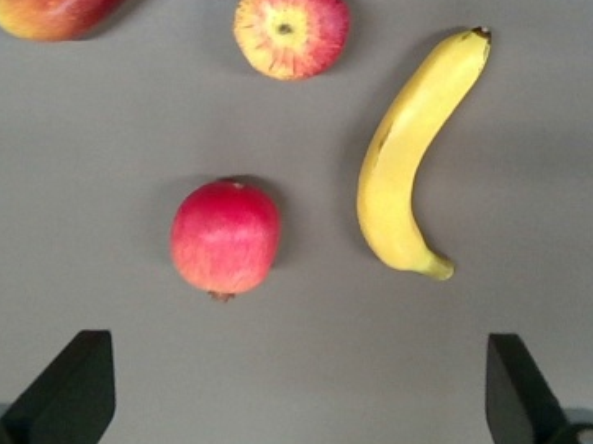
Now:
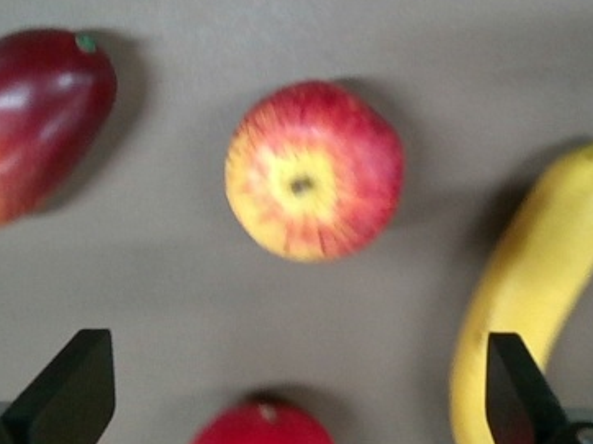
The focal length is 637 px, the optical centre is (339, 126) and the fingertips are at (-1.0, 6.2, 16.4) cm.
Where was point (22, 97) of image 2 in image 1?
out of view
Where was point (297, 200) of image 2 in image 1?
[281, 37]
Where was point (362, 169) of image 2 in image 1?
[325, 22]
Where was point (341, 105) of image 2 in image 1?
out of view
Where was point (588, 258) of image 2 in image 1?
[454, 98]
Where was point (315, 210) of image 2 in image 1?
[292, 45]
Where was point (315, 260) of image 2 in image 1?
[287, 78]
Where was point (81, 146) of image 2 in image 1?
out of view
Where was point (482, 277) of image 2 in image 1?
[388, 108]
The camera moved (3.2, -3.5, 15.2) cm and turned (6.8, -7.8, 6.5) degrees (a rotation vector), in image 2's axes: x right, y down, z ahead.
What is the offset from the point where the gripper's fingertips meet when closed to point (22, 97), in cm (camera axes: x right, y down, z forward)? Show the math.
Match in image 1: out of view, so can't triangulate
Estimated depth ≈ 26.4 cm
Right of the camera ≈ -13.3 cm
Down from the camera ≈ -1.2 cm
From the fingertips = (right, down, depth) - fingertips = (-13.3, -1.2, 26.4) - (-1.0, 6.2, 16.4) = (-12.3, -7.4, 10.0) cm
Would closing now pinch that exact spot? no
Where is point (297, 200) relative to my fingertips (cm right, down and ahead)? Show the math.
Match in image 1: (281, 37)
Lens distortion: small
Corrected for the turn = (281, 37) rotated by (-6.8, 7.8, -6.5) degrees = (363, 115)
Disparity in y = 115 - 200 = -85 px
Pixels from centre = 115 - 126 = -11 px
Depth = (focal length * move down - pixels from centre * move ahead) / disparity = (637 * (-3.5) - (-11) * 15.2) / (-85) = (-2229.5 - (-167.2)) / (-85) = -2062.3 / (-85) = 24.3 cm
Right of the camera = (x - centre x) * depth / focal length = (297 - 339) * 24.3 / 637 = -1.6 cm
Down from the camera = (y - centre y) * depth / focal length = (200 - 126) * 24.3 / 637 = 2.8 cm
From the fingertips = (right, down, depth) - fingertips = (-1.6, 2.8, 24.3) - (-1.0, 6.2, 16.4) = (-0.6, -3.4, 7.9) cm
Would closing now pinch that exact spot? no
